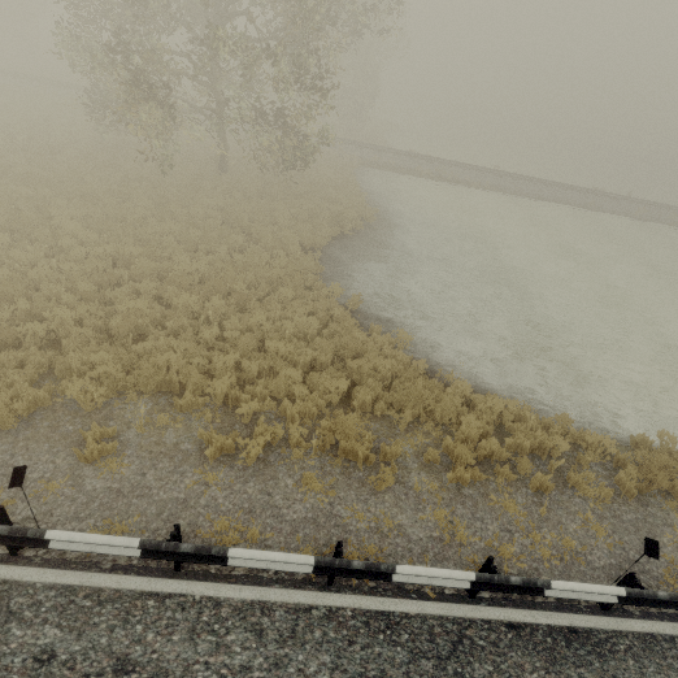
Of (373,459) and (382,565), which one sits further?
(373,459)

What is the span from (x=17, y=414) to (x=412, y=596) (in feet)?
22.3

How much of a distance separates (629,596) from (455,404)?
180 inches

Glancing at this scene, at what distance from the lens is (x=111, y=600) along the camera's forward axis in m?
4.96

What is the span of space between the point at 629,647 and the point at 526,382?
21.5ft

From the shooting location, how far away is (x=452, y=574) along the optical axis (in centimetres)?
500

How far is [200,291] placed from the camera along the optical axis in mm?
11445

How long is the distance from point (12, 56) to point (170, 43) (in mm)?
16456

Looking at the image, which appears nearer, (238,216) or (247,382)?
(247,382)

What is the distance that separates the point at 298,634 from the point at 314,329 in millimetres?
7053

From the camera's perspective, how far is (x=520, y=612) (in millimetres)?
5552

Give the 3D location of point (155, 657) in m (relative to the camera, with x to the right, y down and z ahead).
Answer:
(-2.00, 3.48, 4.53)

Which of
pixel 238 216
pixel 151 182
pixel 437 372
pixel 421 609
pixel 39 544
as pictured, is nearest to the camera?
pixel 39 544

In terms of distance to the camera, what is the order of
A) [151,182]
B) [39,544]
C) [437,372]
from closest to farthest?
[39,544] → [437,372] → [151,182]

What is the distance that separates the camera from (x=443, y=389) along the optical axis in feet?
32.8

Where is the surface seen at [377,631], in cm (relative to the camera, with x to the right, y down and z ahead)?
(48, 363, 508)

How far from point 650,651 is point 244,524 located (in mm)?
5790

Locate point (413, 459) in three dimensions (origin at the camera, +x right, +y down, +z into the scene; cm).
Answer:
(141, 226, 775)

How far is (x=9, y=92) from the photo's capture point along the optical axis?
27826 mm

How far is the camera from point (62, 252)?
1193cm

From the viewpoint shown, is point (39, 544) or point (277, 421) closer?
point (39, 544)

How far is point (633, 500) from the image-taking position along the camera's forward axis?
774cm
